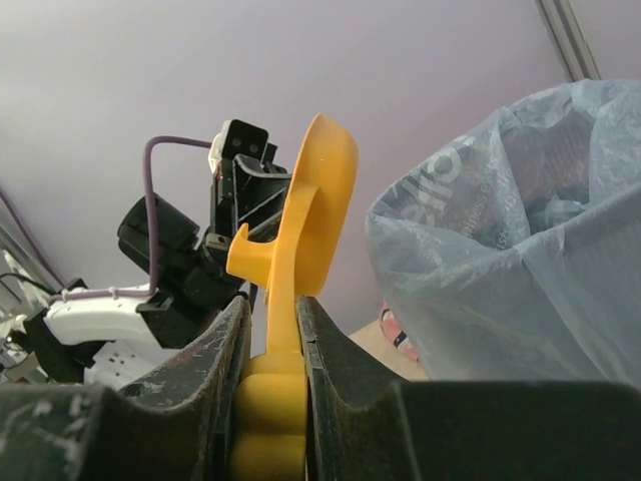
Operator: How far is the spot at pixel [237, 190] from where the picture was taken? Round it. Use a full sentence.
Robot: The spot at pixel [237, 190] is at a depth of 36 centimeters.
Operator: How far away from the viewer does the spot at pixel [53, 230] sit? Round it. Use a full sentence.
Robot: The z-distance from the camera to the spot at pixel [53, 230] is 79 centimeters.
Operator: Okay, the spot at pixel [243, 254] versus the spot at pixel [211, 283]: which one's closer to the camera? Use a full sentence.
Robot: From the camera's viewpoint, the closer of the spot at pixel [243, 254] and the spot at pixel [211, 283] is the spot at pixel [243, 254].
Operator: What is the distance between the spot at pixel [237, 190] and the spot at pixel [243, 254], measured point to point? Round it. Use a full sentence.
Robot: distance from the spot at pixel [237, 190] to the spot at pixel [243, 254] is roughly 17 centimeters
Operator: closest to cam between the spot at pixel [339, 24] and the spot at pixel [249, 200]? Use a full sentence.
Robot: In the comparison between the spot at pixel [339, 24] and the spot at pixel [249, 200], the closer to the camera is the spot at pixel [249, 200].
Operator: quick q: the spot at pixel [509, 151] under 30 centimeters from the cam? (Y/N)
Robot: N
